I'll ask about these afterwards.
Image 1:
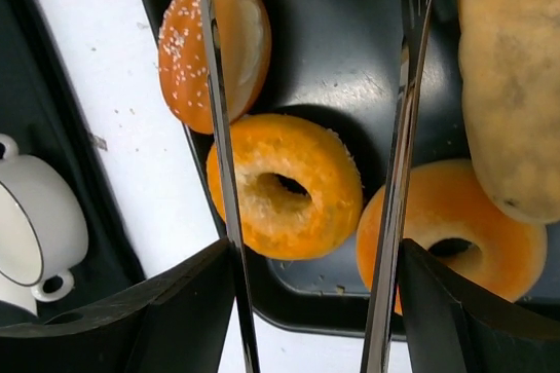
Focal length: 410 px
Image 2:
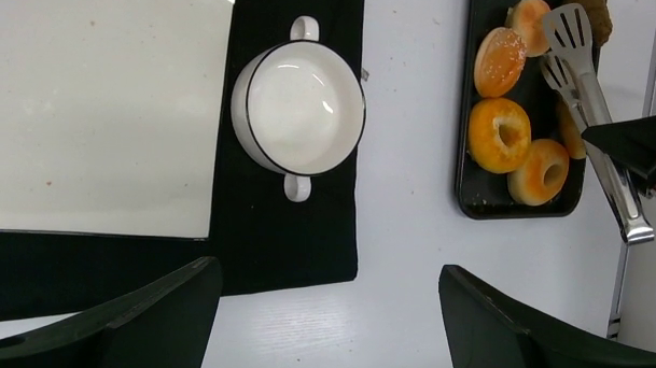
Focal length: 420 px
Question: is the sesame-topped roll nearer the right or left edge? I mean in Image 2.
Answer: Right.

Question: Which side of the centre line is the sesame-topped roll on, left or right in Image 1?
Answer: Left.

